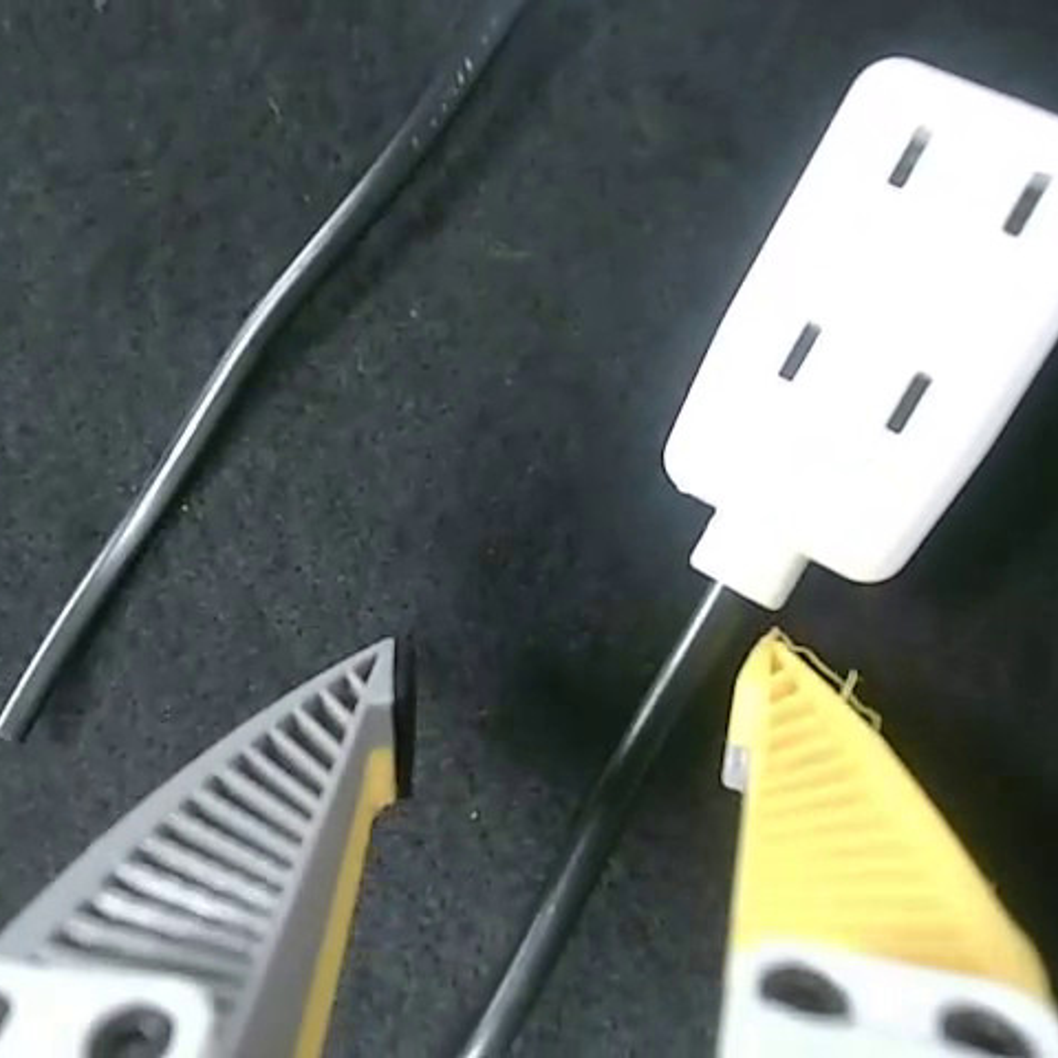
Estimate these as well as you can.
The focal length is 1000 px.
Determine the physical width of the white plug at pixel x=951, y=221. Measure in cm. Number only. 3.0
